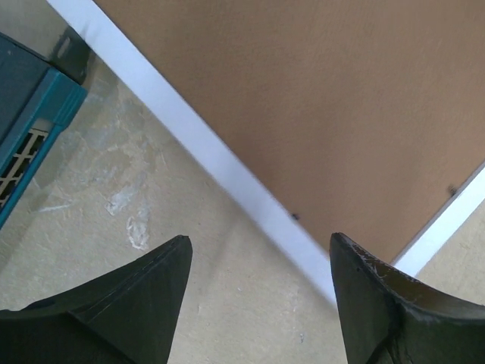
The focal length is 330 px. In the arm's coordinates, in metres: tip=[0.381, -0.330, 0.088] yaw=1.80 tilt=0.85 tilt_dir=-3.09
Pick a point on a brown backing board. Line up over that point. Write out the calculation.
Brown backing board: pixel (361, 95)
Where the gripper would land: (244, 222)
Error right in the image: about 0.077 m
Error up in the image: about 0.086 m
Image right, in the arm's axes = (cos(yaw), sin(yaw)) = (cos(1.80), sin(1.80)) = (-0.227, 0.974)
Image up, in the arm's axes = (-sin(yaw), cos(yaw)) = (-0.974, -0.227)
Move = error right * image right + error up * image up = 0.077 * (-0.227, 0.974) + 0.086 * (-0.974, -0.227) = (-0.101, 0.055) m
New position = tip + move = (0.381, -0.330) + (-0.101, 0.055) = (0.280, -0.275) m
Length of the move = sqrt((-0.101)^2 + 0.055^2) = 0.115 m
Lined up before the move (within 0.02 m)? 0.115 >= 0.02, so no
